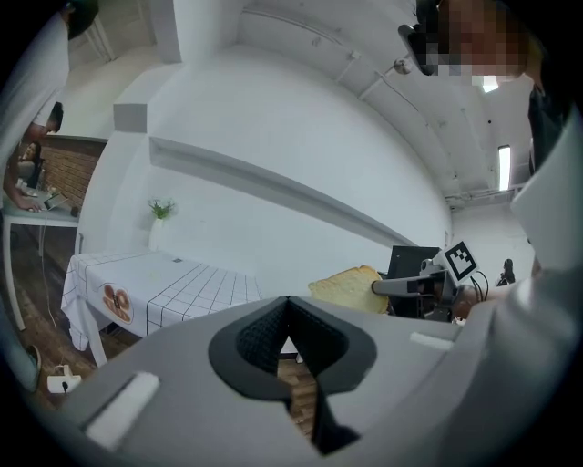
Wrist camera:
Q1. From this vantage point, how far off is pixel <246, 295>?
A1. 0.602 meters

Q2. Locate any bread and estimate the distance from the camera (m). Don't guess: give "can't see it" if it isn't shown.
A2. <351, 289>, 0.231 meters

